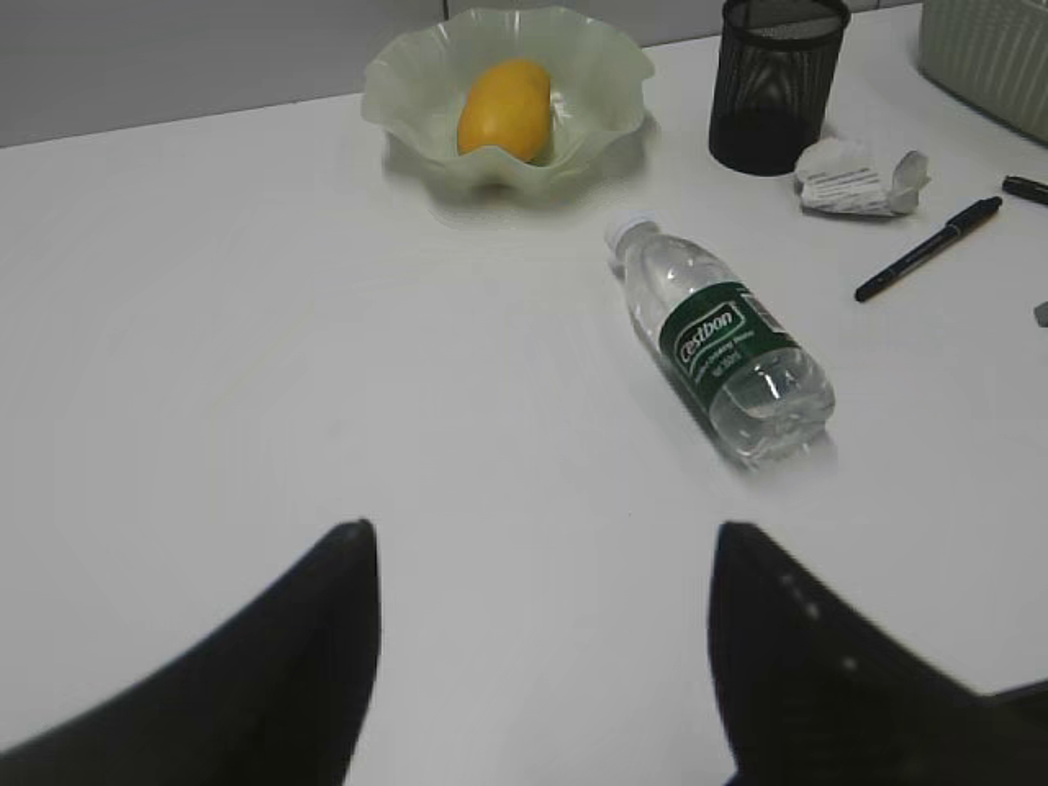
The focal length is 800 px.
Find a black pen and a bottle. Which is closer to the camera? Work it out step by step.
Black pen: at (984, 208), depth ~ 52.9 cm
Bottle: at (762, 392), depth ~ 39.4 cm
Comparison: 39.4 < 52.9
Closer to the camera: bottle
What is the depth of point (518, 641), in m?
0.362
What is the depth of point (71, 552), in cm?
40.5
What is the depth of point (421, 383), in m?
0.467
